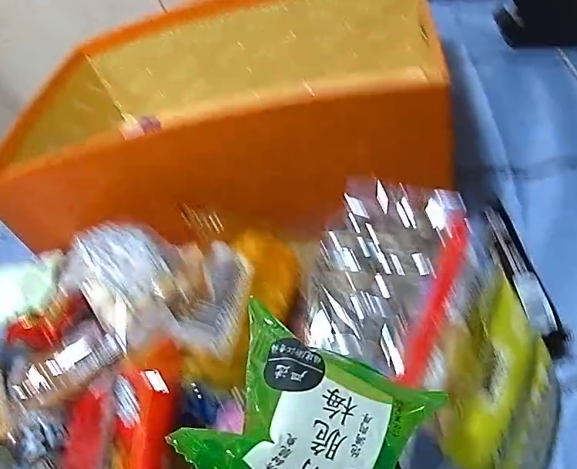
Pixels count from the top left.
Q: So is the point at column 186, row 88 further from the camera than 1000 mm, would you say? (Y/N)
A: N
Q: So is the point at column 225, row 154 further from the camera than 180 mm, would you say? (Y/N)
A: Y
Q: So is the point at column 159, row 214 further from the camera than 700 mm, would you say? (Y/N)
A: N
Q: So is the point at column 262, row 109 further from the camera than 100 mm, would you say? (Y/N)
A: Y
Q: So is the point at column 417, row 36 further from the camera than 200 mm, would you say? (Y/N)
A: Y
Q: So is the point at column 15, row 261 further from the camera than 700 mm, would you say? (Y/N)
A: N
